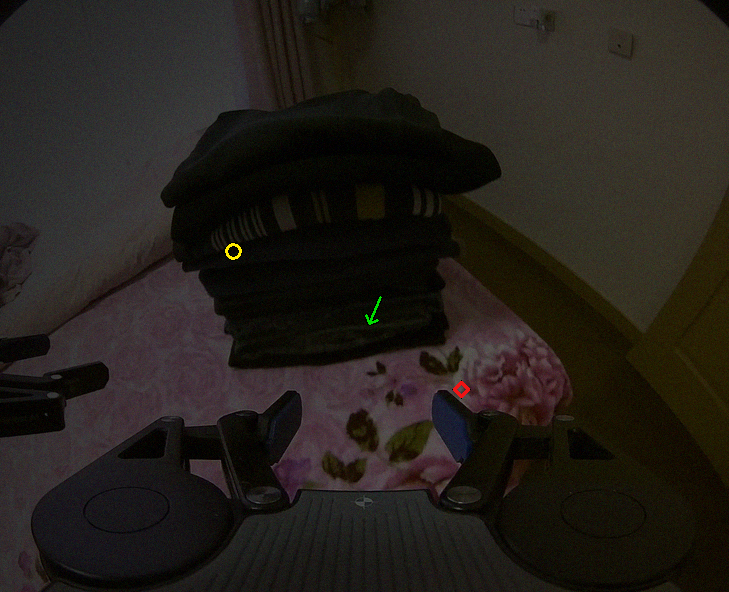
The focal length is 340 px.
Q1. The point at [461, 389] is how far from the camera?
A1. The point at [461, 389] sits about 15.7 inches away.

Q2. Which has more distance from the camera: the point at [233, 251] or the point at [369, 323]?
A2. I think the point at [369, 323].

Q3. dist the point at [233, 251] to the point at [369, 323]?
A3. About 7.7 inches.

